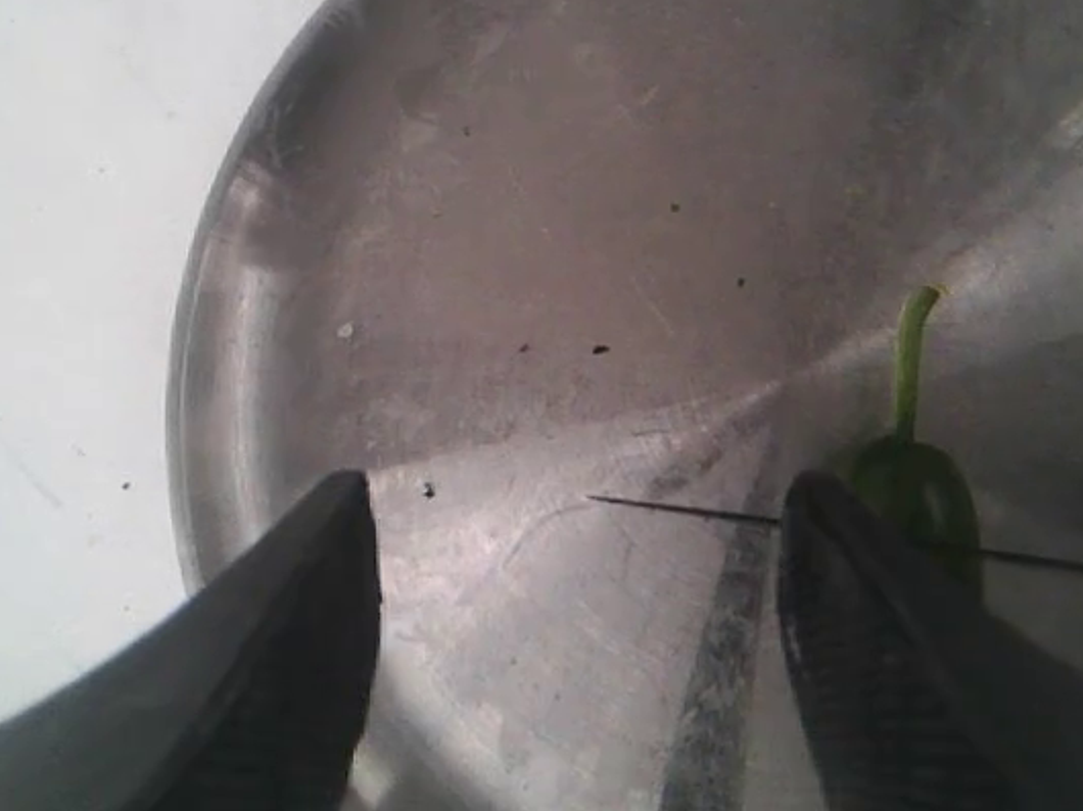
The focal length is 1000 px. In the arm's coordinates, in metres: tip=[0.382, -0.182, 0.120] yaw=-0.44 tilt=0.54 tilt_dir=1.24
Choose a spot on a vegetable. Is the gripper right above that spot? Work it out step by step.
Vegetable: pixel (908, 481)
Going straight down, the gripper lands at: (600, 511)
Offset right in the picture ≈ 0.058 m
Offset up in the picture ≈ 0.008 m
Picture right, in the arm's axes = (cos(yaw), sin(yaw)) = (cos(-0.44), sin(-0.44)) = (0.905, -0.426)
Picture up, in the arm's axes = (-sin(yaw), cos(yaw)) = (0.426, 0.905)
Move = offset right × picture right + offset up × picture up = 0.058 × (0.905, -0.426) + 0.008 × (0.426, 0.905) = (0.056, -0.017) m
Goal = tip + move = (0.382, -0.182) + (0.056, -0.017) = (0.438, -0.199) m
Distance to move = √(0.056² + (-0.017)²) = 0.059 m
Lined up (within 0.02 m)? 0.059 ≥ 0.02, so no
